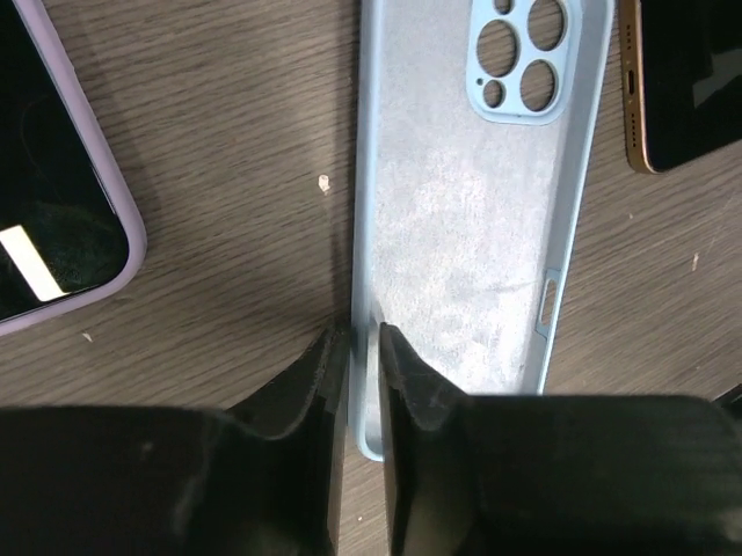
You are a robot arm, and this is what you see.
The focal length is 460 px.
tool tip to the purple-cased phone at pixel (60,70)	4.1 in
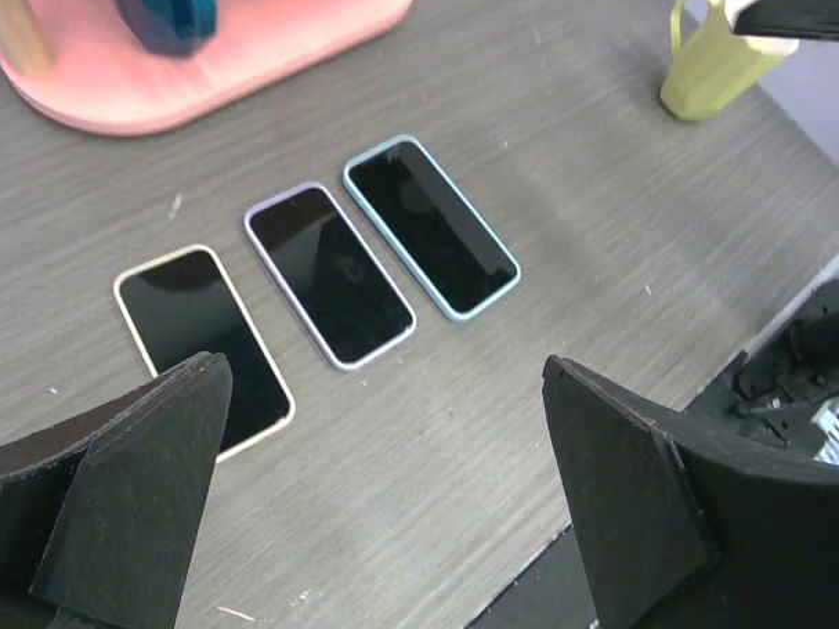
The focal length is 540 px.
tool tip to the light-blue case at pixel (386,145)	14.6 in
